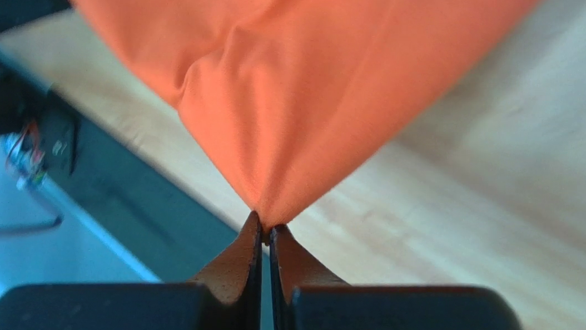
The distance between the camera and the point at (265, 22) comes out to 7.1 inches.
From the orange cloth at (294, 81) to the point at (567, 3) it is 4.5 inches.
In this image, the depth of the orange cloth at (294, 81) is roughly 6.0 inches.
Comparing the point at (456, 200) with the point at (314, 52), the object at greater depth is the point at (456, 200).
